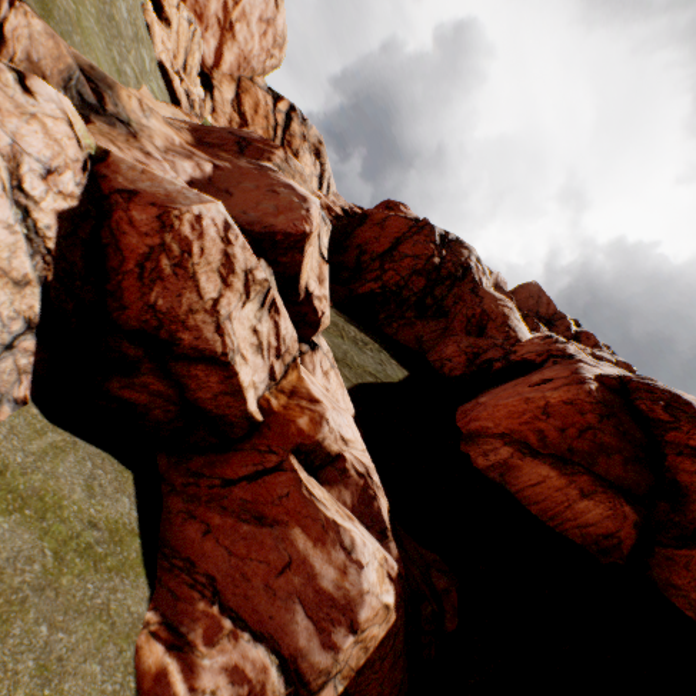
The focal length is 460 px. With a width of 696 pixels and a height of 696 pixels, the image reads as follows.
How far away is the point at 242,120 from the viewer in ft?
176

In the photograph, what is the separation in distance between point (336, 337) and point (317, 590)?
17227mm

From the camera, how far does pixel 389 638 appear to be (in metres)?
9.89

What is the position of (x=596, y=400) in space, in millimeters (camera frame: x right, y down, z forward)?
(10670, 2271, 19504)

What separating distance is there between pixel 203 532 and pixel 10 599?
11.7 ft

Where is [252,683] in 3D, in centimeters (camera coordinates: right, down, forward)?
(-162, 569, 768)

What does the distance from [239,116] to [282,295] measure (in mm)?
47397

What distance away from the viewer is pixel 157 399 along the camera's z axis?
10227mm

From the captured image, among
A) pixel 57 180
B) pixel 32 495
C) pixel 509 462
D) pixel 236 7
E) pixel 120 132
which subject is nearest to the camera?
pixel 32 495

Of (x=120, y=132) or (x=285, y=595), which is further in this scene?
(x=120, y=132)

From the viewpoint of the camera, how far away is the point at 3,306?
25.0 feet

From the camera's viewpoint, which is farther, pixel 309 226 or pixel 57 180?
pixel 309 226

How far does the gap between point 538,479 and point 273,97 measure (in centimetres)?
5656

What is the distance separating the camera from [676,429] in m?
18.9

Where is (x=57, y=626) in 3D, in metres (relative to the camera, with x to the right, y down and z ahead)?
(-4.22, 4.06, 6.63)

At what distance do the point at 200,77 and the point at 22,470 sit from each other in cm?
5356

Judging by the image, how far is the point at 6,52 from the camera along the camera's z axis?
10808 mm

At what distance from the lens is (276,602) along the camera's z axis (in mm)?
8859

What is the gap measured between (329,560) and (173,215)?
8.09 metres

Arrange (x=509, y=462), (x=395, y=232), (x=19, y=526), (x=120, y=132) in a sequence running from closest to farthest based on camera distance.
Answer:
(x=19, y=526), (x=120, y=132), (x=509, y=462), (x=395, y=232)

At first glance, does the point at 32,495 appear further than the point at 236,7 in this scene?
No

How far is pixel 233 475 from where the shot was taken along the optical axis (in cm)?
1057

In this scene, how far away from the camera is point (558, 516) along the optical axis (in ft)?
59.1
